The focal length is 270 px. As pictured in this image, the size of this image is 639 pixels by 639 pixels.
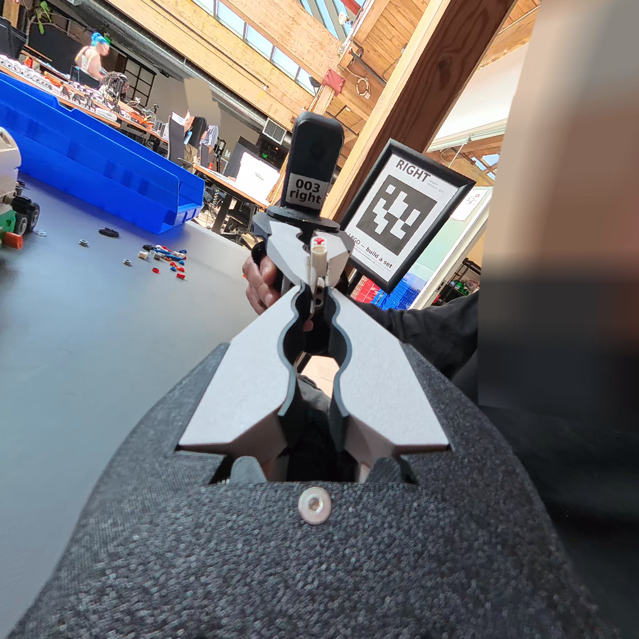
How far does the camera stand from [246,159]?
3689mm

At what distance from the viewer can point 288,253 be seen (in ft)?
0.586

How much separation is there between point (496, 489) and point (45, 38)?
7464 mm

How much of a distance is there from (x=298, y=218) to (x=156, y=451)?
0.219m

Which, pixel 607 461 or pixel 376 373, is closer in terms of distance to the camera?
pixel 376 373

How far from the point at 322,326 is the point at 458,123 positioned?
12.427 ft

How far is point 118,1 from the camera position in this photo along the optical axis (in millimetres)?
4712

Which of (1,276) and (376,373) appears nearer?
(376,373)

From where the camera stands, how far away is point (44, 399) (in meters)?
0.148

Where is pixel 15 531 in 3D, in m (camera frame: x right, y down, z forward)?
(-0.117, 0.082, 0.103)

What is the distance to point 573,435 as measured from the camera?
233 mm

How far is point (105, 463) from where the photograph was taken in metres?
0.137

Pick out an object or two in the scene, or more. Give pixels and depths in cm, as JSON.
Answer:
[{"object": "blue bin", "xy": [104, 166], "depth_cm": 39.6}, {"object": "lego truck", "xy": [14, 207], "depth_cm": 19.7}, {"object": "grey table", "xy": [86, 345], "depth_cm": 19.2}]

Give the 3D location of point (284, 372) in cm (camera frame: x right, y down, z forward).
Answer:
(-1.1, 1.6, 8.4)

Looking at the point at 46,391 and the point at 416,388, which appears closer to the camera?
the point at 416,388

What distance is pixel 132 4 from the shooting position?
479.0 centimetres

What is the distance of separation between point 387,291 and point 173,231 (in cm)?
51.0

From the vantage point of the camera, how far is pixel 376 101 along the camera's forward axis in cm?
478.8
